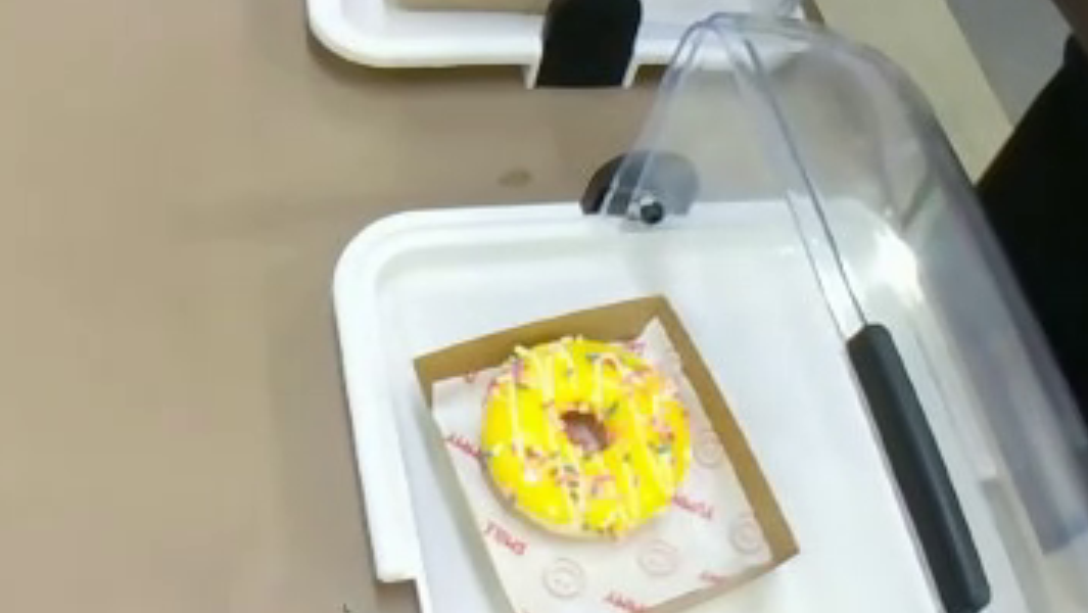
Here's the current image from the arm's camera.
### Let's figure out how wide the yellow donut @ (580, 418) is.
Roughly 3.6in.

